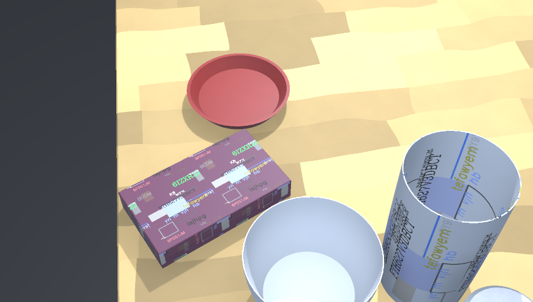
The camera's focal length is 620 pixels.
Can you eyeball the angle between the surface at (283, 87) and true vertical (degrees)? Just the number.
33

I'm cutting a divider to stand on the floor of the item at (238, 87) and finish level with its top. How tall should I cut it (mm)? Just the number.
16

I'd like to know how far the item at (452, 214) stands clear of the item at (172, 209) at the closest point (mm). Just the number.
126

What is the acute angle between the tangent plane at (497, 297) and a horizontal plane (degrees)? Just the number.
0

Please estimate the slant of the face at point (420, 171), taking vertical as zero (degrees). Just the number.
1

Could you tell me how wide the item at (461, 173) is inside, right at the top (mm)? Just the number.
99

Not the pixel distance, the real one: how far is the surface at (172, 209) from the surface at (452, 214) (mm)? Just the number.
303

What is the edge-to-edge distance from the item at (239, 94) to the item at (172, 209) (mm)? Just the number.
13

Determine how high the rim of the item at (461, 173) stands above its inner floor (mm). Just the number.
174

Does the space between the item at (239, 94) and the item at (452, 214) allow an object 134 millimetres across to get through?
yep

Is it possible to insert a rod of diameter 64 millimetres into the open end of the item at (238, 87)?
yep

